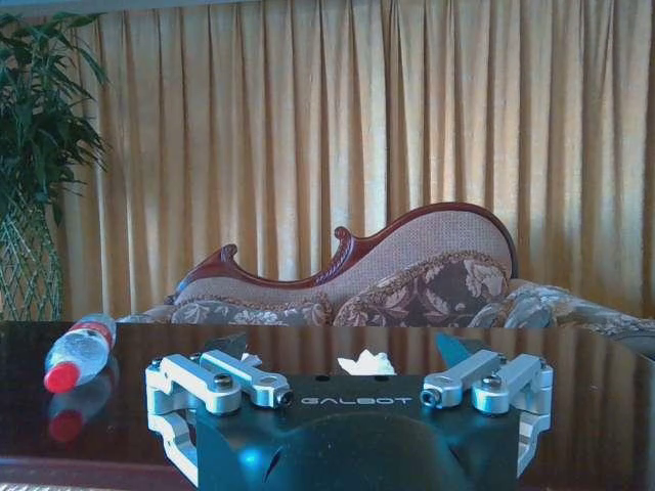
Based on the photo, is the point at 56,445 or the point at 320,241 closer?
the point at 56,445

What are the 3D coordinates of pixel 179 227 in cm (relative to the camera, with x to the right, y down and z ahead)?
(-93.0, -13.1, 258.4)

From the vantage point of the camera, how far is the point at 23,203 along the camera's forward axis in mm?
1937

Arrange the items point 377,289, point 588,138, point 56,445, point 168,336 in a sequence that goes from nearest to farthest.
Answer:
point 56,445 → point 168,336 → point 377,289 → point 588,138

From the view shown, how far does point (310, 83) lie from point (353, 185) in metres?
0.676

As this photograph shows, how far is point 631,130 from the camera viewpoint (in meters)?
2.277

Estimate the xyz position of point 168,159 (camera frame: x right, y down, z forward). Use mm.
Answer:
(-993, -569, 2555)

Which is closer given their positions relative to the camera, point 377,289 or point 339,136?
point 377,289

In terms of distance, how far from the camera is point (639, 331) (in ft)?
3.275

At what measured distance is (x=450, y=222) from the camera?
184.8cm

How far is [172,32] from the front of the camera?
2496 millimetres

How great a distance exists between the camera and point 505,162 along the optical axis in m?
2.372

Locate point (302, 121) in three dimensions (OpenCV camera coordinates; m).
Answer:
(-0.129, -0.775, 2.448)

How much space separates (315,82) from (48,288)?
187.1cm

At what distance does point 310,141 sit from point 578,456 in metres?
2.282

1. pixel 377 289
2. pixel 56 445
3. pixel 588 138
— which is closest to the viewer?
pixel 56 445

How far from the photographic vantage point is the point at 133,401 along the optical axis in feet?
1.533

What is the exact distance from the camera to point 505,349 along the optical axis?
0.612 m

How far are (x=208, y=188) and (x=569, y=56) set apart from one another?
2.286 m

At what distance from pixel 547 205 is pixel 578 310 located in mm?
1354

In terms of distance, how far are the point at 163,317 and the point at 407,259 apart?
1130 millimetres

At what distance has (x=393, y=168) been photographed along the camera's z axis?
2415mm
